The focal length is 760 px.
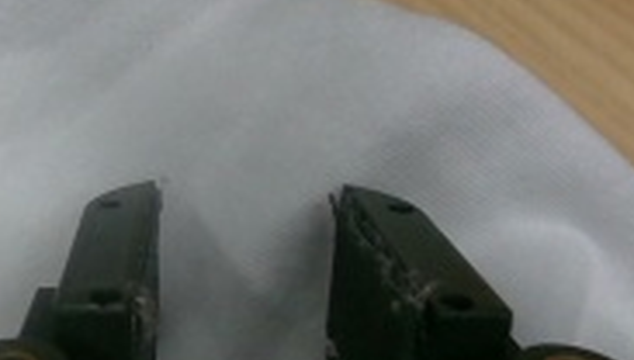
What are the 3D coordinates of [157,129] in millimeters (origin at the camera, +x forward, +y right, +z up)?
(115, -25, 8)

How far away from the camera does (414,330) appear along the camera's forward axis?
75 millimetres

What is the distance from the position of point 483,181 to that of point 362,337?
5.0cm

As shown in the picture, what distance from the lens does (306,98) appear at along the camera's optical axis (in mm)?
124

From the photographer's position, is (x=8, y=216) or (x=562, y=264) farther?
(x=562, y=264)

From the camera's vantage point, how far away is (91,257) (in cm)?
7.5

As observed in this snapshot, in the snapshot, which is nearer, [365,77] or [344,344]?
[344,344]

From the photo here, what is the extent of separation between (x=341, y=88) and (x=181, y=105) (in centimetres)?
2.6

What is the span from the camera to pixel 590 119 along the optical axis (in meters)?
0.137

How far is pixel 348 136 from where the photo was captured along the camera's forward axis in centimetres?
12.4

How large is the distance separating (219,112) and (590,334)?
0.069 m

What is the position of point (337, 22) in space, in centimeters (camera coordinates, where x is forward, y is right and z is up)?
(12.8, 0.3, 2.6)

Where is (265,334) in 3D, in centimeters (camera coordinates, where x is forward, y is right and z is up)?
(11.3, -0.8, -2.3)

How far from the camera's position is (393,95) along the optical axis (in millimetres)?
128

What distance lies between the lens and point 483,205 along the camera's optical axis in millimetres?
128

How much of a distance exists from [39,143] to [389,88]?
0.057 metres

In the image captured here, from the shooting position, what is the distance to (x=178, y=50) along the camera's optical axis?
11.9 cm

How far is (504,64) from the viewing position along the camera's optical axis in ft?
0.438

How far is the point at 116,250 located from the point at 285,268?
0.043 m

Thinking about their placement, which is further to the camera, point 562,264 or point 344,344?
point 562,264

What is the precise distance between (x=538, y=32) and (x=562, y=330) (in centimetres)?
5.0
